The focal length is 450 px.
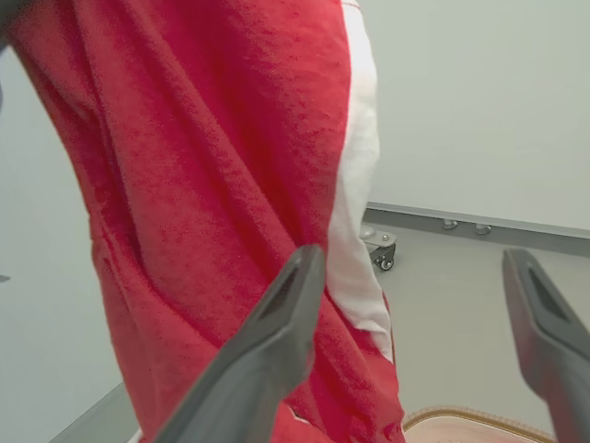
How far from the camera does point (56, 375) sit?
751 millimetres

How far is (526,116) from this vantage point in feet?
2.391

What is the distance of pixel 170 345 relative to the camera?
152 millimetres

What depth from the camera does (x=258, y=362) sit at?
8.0 centimetres

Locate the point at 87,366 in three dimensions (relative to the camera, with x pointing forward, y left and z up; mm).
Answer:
(782, 318, -227)

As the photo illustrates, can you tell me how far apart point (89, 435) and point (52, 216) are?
35.4 cm

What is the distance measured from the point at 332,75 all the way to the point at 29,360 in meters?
0.735

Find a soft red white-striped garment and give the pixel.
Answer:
(213,170)

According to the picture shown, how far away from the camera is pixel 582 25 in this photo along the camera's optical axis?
0.600 m

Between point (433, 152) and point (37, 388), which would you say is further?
point (433, 152)

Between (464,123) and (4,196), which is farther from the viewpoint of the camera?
(464,123)

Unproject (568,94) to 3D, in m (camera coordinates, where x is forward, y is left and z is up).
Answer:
(0.662, -0.445, 0.210)

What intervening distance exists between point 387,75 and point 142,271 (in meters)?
0.815

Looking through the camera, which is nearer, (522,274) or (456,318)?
(522,274)

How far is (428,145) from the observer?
2.944 ft

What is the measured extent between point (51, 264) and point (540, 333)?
2.465ft

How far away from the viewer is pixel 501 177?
82.0cm

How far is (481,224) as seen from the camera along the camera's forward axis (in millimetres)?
939
